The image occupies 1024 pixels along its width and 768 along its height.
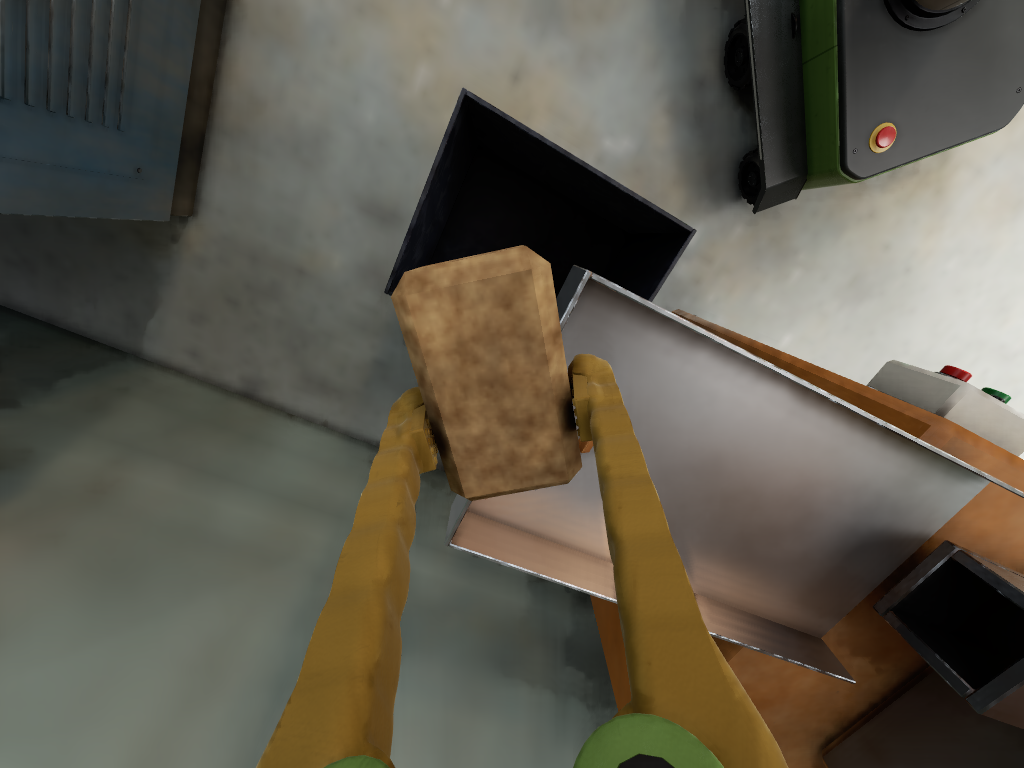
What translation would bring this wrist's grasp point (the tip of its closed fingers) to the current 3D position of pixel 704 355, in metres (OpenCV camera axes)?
(0.159, -0.029, 0.131)

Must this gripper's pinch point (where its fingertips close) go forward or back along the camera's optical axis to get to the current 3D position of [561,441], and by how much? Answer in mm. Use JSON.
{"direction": "back", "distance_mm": 29}

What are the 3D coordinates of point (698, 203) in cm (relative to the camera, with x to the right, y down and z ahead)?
(46.5, -45.0, 94.5)

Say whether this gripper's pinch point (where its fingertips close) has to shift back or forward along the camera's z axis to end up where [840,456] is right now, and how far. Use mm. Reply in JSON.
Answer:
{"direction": "forward", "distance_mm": 169}

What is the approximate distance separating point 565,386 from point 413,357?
0.057 metres

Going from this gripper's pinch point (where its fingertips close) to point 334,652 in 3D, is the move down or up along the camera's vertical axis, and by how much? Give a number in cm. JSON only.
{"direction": "down", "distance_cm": 3.9}

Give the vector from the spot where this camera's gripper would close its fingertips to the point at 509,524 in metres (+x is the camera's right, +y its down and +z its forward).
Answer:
(0.002, 0.128, 0.188)

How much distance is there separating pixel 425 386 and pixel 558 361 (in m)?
0.050

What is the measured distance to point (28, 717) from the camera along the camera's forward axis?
0.445 metres

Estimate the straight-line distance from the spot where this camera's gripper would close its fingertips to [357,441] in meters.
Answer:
1.096

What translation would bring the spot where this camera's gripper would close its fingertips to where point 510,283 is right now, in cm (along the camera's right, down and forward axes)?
(0.4, -3.9, -5.0)

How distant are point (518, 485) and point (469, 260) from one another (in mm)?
87

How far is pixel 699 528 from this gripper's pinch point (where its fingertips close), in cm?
30.1

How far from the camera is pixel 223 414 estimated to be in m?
1.005

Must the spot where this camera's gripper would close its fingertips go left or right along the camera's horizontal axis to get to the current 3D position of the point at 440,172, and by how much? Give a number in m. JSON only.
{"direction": "left", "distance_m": 0.117}

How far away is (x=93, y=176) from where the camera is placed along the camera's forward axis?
0.670 m

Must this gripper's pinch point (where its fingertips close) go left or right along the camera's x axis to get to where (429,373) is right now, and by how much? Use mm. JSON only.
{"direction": "left", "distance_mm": 25}

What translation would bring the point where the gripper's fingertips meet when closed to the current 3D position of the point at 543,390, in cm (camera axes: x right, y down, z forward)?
(1.5, -0.4, -3.6)

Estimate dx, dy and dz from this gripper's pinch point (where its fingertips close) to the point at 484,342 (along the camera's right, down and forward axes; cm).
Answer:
(-0.5, -2.1, -4.3)

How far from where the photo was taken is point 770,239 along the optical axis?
0.979 m
